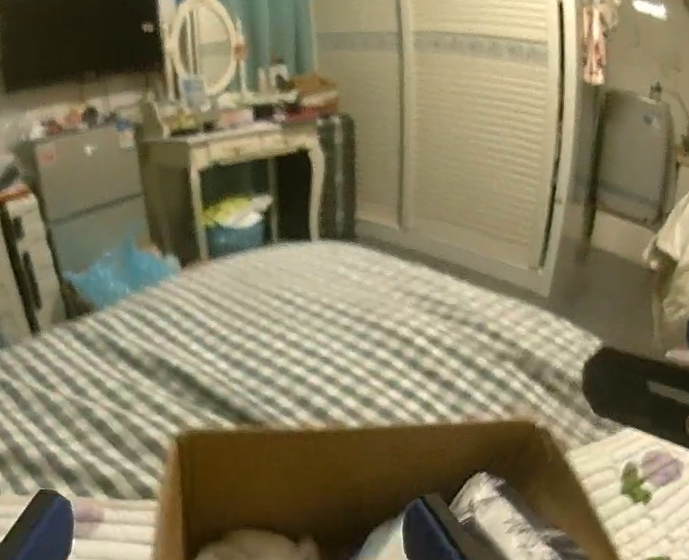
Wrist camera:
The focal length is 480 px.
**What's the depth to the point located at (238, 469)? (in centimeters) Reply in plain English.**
23 centimeters, roughly.

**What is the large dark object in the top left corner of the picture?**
A wall-mounted television

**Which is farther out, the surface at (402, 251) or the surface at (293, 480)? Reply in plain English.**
The surface at (402, 251).

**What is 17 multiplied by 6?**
102

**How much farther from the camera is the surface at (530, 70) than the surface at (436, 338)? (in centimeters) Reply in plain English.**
by 141 centimeters

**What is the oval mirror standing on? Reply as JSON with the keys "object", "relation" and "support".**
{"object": "oval mirror", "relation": "on", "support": "dressing table"}

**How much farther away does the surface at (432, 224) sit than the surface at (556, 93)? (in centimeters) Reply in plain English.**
I'd say 63 centimeters.

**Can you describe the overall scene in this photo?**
This is a bedroom with a bed in the middle and furniture along the far wall. An open box with some items inside is close to the camera, and parts of a gripper show at the edges. The room looks lived-in, with many small things left on the surfaces.

